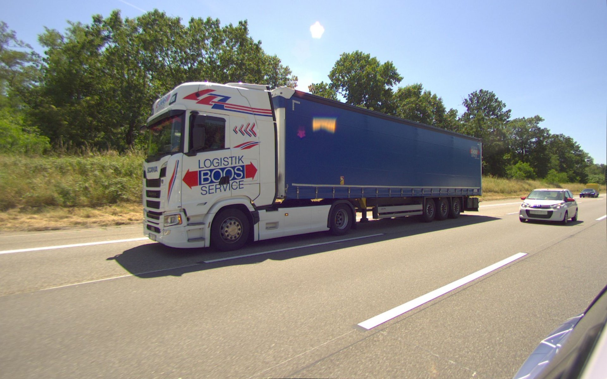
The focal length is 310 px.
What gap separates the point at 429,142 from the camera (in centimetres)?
1307

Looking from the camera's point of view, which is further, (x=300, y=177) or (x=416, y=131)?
(x=416, y=131)

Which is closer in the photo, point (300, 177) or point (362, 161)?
point (300, 177)

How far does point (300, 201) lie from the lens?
1017cm

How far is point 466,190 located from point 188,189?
13.7m

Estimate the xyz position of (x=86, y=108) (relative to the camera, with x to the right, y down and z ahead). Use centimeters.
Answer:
(-1684, -590, 2481)

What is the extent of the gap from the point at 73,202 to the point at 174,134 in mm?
7388

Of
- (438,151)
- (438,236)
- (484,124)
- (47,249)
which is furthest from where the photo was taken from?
(484,124)

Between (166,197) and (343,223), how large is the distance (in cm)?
508

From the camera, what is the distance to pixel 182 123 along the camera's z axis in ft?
25.6

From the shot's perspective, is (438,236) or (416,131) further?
(416,131)

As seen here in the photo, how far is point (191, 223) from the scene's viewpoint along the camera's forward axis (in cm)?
694

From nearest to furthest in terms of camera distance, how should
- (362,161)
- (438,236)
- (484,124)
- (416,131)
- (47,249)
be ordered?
(47,249), (438,236), (362,161), (416,131), (484,124)

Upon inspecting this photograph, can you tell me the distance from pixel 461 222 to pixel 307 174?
7637mm

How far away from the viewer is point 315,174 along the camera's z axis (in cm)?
882

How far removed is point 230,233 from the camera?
734cm

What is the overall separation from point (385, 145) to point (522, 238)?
4832 millimetres

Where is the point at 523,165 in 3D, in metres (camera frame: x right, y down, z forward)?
(51.32, -4.43, 71.79)

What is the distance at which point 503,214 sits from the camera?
16462mm

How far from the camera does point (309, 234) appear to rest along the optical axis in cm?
954

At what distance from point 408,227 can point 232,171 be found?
22.6ft

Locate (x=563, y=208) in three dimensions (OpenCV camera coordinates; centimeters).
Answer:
(1073, 87, 1274)

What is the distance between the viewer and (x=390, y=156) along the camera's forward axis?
1125cm
